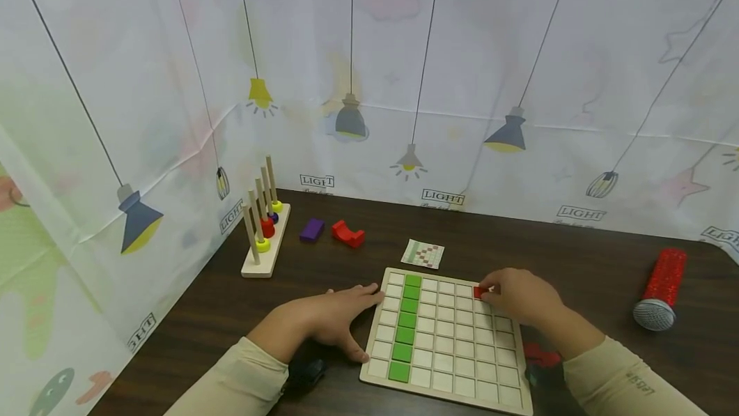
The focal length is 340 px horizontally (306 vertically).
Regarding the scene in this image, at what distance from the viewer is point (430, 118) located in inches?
25.00

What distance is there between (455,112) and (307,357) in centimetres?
50.1

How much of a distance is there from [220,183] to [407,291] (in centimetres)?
40.1

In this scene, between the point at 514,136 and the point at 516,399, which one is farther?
the point at 514,136

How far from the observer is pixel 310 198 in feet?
2.683

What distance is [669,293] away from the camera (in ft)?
1.782

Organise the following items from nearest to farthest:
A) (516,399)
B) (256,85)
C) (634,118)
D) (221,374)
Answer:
(221,374) → (516,399) → (634,118) → (256,85)

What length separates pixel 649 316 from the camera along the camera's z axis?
1.676ft

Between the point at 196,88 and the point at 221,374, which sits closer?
the point at 221,374

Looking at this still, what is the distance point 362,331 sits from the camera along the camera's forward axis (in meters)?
0.511

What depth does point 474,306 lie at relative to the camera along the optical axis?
1.812 feet

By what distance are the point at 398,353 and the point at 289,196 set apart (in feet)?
1.604

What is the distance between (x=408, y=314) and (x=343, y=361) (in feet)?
0.421

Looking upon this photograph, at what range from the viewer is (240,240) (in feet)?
2.231

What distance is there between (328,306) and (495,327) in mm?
268

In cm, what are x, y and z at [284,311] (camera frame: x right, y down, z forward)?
(-10.1, 13.8, 40.8)

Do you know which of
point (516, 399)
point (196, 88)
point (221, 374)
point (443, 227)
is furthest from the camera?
point (443, 227)

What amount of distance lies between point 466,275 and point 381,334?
201 millimetres

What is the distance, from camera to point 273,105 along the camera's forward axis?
68.9cm

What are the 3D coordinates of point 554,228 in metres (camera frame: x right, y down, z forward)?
(0.402, 0.050, 0.739)

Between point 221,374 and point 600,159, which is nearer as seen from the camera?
point 221,374

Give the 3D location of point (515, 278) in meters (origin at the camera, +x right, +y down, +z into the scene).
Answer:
(0.200, 0.107, 0.465)

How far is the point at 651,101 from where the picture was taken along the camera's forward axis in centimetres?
54.5
